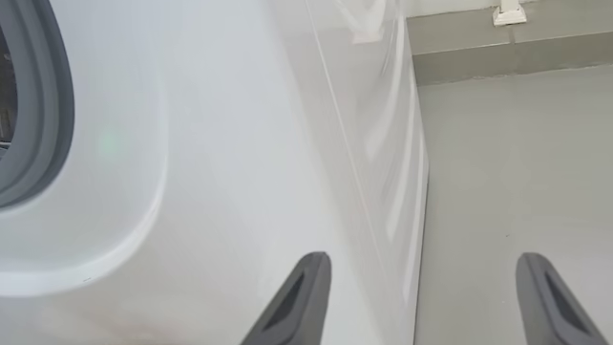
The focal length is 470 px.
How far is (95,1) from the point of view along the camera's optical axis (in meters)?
0.285

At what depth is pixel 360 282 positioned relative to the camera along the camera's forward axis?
1.131 feet

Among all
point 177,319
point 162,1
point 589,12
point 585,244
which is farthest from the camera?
point 589,12

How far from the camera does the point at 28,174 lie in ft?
1.242

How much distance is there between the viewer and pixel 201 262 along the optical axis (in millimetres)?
365

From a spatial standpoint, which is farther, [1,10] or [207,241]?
[207,241]

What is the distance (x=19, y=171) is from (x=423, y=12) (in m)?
1.027

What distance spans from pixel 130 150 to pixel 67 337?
0.809ft

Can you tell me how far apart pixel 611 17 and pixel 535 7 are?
7.71 inches

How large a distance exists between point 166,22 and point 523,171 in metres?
0.624

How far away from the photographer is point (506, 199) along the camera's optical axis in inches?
26.70

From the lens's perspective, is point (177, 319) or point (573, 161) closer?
point (177, 319)

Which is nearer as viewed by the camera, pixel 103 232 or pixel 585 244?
pixel 103 232

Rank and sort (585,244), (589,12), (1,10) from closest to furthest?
1. (1,10)
2. (585,244)
3. (589,12)

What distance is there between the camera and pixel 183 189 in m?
0.325

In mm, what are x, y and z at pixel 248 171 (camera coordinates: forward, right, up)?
(303, -34, 0)

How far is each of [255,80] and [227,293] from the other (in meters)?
0.188

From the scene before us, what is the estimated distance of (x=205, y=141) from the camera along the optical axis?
29.8cm

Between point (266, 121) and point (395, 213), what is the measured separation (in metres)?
0.238

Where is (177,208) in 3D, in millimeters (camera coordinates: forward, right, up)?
(338, -85, -25)

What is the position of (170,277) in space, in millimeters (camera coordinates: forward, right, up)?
(385, -104, -82)

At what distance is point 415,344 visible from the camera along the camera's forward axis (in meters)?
0.523

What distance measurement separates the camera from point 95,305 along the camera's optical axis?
0.432 metres
